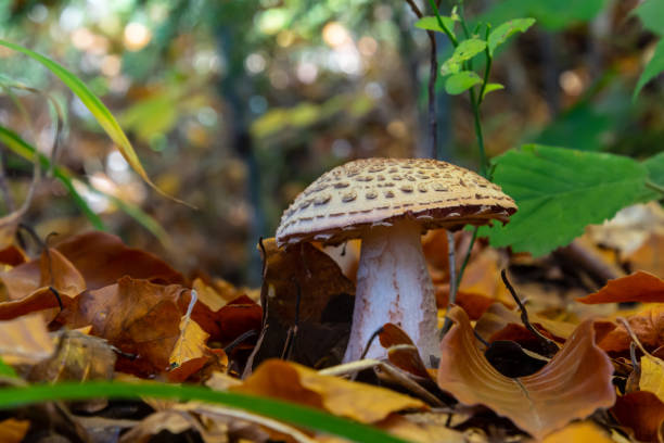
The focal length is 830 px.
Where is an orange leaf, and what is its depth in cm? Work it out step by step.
Position in the image: (326, 392)
Edge pixels: (230, 388), (425, 407)
Size in pixels = sqrt((425 - 230)^2 + (407 - 388)^2) = 196 px
True size: about 6.1 cm
Distance = focal length * true size / size in pixels = 830 * 6.1 / 196 = 25.8 cm
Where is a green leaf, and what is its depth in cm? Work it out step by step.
Position in the image: (561, 194)
Edge pixels: (481, 231), (646, 168)
Size in pixels = sqrt((646 - 481)^2 + (231 - 168)^2) = 177 px
True size: about 8.8 cm
Distance = focal length * true size / size in pixels = 830 * 8.8 / 177 = 41.3 cm
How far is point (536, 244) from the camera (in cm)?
40.4
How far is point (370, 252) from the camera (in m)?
0.36
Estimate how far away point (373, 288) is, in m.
0.36
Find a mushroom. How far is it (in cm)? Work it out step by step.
Position in the image: (393, 235)
Edge pixels: (345, 361), (428, 159)
Size in pixels = sqrt((428 - 345)^2 + (361 - 159)^2) = 218 px
True size: about 8.7 cm
Distance = focal length * true size / size in pixels = 830 * 8.7 / 218 = 33.1 cm
